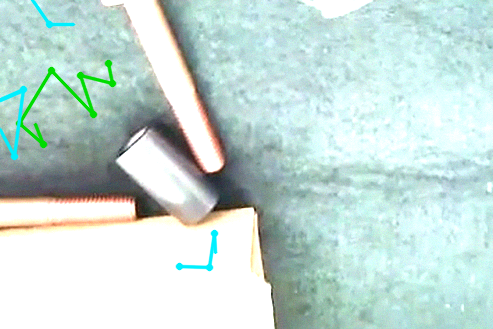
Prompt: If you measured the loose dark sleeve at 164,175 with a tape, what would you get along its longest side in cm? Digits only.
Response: 3.9

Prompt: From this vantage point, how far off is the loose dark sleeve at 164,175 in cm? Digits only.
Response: 21.7

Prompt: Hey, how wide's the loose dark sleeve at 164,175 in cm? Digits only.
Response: 1.9

